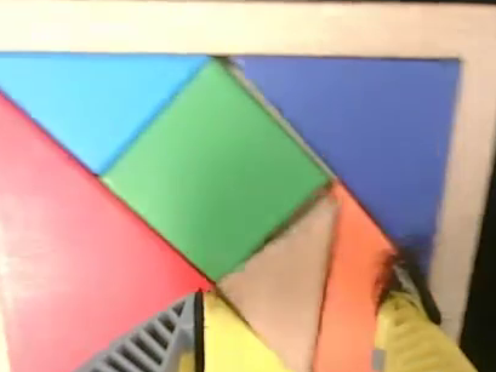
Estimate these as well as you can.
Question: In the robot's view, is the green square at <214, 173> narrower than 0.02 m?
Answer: No.

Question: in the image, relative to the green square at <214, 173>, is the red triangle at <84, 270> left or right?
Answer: left

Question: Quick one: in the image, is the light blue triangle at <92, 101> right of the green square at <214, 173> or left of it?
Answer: left

